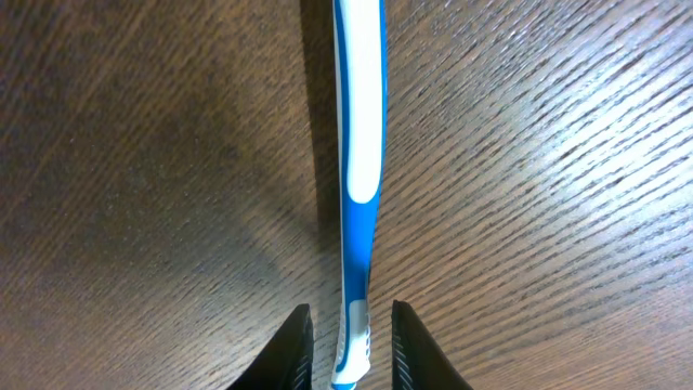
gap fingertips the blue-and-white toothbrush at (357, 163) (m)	0.05
